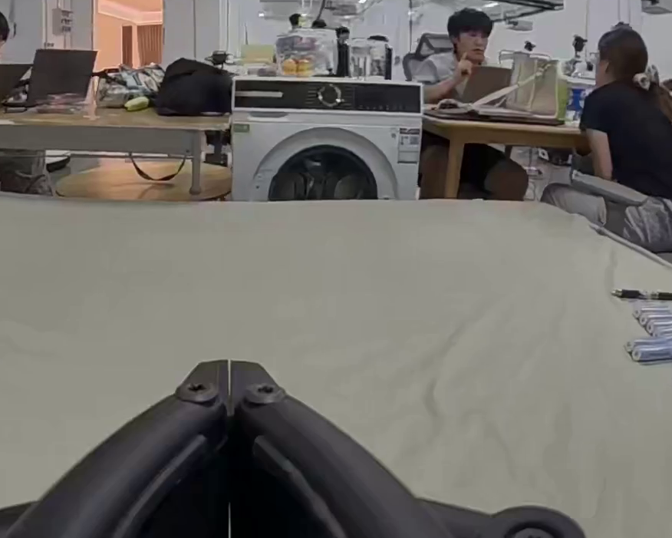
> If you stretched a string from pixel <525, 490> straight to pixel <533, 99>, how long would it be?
Just about 131.9 cm.
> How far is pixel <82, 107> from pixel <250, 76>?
Straight line: 54.9 cm.
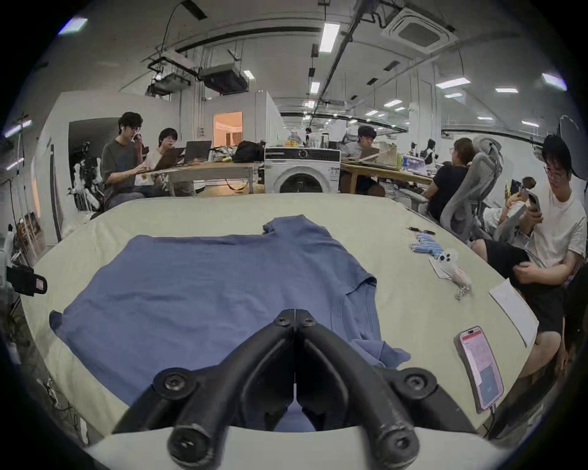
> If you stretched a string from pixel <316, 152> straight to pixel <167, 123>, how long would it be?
Just about 588.2 cm.
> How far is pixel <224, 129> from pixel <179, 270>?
Straight line: 680.5 cm.
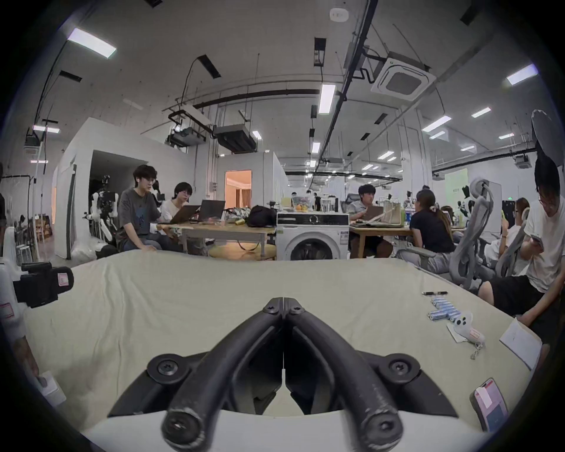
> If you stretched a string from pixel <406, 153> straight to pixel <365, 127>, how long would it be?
Just about 273.7 cm.
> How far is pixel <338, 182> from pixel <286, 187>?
Straight line: 256.1 cm.
